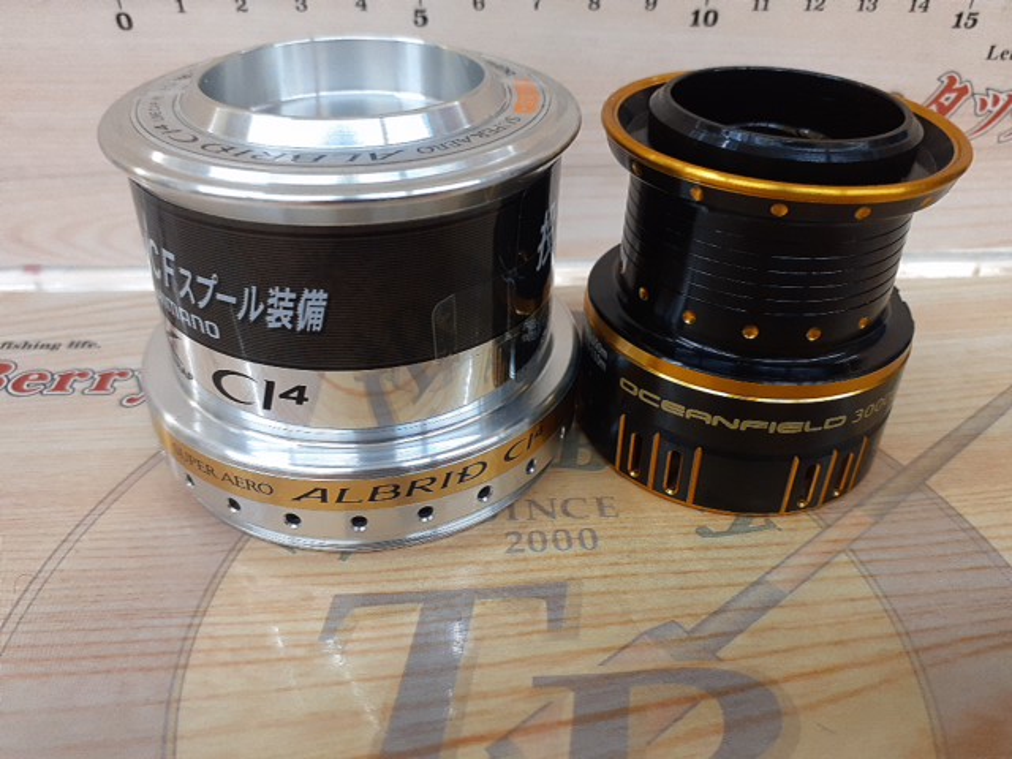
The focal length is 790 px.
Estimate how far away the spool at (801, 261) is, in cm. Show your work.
Edge pixels: (778, 69), (778, 514)
Physical size: about 6.9 cm
Size in the image = 514 - 69 = 445 px
Distance from the camera = focal length * physical size / size in the image = 790 * 6.9 / 445 = 12.2 cm
